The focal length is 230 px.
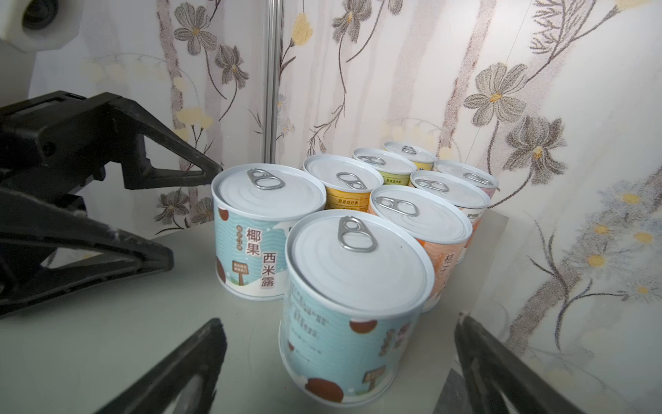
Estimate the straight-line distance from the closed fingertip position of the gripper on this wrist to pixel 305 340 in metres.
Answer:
0.018

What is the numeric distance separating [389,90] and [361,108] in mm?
83

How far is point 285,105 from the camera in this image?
2.456 feet

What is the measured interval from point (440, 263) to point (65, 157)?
240mm

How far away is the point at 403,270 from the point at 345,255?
0.094ft

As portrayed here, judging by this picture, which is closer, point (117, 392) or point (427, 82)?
point (117, 392)

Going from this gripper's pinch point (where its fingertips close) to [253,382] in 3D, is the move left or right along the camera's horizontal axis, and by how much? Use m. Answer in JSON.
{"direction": "left", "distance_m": 0.042}

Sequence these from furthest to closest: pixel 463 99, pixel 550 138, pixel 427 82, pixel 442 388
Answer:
pixel 427 82 > pixel 463 99 > pixel 550 138 > pixel 442 388

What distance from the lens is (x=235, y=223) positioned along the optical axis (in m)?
0.133

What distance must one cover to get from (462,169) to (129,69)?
0.686 meters

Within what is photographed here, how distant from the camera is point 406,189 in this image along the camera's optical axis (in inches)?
7.95

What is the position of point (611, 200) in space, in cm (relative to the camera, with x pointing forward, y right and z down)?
(34.6, 40.4, 0.3)

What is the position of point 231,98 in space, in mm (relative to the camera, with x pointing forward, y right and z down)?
(684, -317, -276)

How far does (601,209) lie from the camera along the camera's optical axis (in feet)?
1.164

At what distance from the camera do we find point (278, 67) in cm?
71.8

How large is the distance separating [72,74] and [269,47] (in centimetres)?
43.6

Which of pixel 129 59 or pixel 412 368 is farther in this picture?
pixel 129 59

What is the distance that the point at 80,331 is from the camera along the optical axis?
0.120 metres

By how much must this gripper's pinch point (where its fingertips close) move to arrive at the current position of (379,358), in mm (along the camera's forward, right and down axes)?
(6, 18, 14)

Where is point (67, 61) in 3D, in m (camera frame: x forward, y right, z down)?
(0.440, -0.515, -0.240)

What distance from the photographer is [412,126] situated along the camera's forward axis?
0.514 metres

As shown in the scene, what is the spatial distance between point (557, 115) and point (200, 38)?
2.477 ft

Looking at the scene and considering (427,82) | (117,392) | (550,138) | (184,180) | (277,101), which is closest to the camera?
(117,392)

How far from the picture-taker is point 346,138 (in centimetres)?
63.2

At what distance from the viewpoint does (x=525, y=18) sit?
1.195ft

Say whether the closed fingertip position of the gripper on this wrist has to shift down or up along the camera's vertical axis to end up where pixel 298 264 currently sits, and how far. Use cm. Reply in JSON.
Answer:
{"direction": "up", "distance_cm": 2.3}
